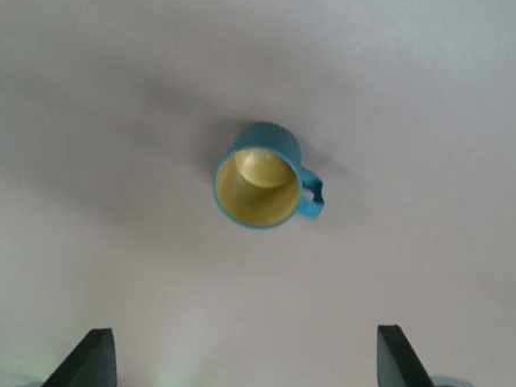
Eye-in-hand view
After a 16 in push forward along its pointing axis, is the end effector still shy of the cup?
no

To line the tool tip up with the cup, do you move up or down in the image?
up

